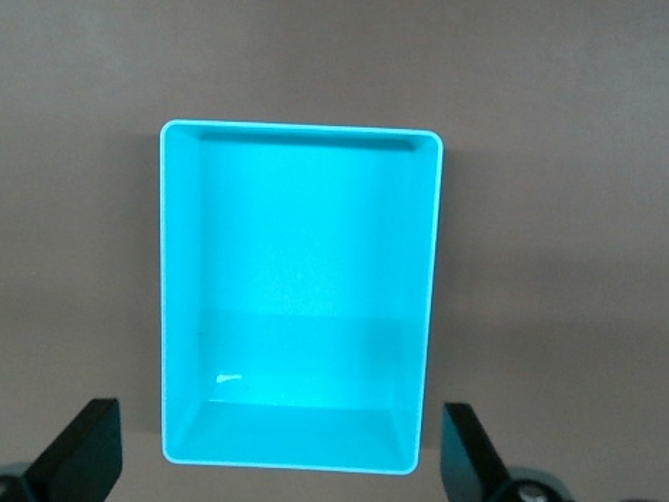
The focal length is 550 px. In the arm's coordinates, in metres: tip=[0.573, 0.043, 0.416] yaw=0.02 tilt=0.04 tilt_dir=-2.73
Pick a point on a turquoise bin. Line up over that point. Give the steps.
Turquoise bin: at (298, 227)
Spot straight below the gripper: (321, 222)
Gap right in the image ≈ -0.024 m
Gap up in the image ≈ -0.005 m
Image right, in the arm's axes = (cos(yaw), sin(yaw)) = (cos(0.02), sin(0.02)) = (1.000, 0.020)
Image up, in the arm's axes = (-sin(yaw), cos(yaw)) = (-0.020, 1.000)
Move = gap right · image right + gap up · image up = -0.024 · (1.000, 0.020) + (-0.005) · (-0.020, 1.000) = (-0.024, -0.005) m
Target = tip + move = (0.573, 0.043) + (-0.024, -0.005) = (0.549, 0.038) m
Distance to move = √((-0.024)² + (-0.005)²) = 0.025 m
Already lined up (within 0.02 m)? 0.025 ≥ 0.02, so no
